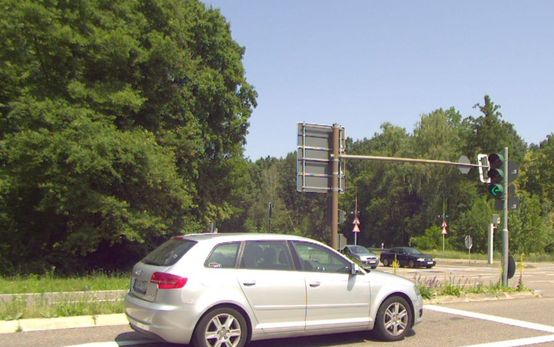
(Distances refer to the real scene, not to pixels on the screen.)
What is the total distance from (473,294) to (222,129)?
993 inches

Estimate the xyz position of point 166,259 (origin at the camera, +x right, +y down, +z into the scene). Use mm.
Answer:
(-1182, 886, 5631)

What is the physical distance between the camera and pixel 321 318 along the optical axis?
6.53 meters

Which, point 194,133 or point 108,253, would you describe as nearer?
point 194,133

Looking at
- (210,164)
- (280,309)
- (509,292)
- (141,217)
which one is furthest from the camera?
(210,164)

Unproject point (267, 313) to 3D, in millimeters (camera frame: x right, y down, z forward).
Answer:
(-116, 1598, 6148)

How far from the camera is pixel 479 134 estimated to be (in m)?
76.2

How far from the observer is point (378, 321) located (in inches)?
268

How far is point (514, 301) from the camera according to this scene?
10.8 meters

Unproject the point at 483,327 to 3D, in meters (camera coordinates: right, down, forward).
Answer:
(3.16, 2.26, 7.82)

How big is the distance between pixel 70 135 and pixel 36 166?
279 centimetres

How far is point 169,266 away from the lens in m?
5.72

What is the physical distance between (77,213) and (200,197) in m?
10.5

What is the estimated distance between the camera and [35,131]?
20255mm

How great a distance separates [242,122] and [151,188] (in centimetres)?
948

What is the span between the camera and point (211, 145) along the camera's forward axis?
36.5m

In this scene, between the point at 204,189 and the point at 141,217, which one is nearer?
the point at 141,217

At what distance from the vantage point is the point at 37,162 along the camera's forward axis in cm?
2258

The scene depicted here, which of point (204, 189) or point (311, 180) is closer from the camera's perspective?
point (311, 180)

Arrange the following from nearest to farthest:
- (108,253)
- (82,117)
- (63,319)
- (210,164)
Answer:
(63,319)
(82,117)
(108,253)
(210,164)

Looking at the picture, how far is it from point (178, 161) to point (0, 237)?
914cm

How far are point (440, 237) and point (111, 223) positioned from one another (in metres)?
52.4

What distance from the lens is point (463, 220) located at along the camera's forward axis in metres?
62.2
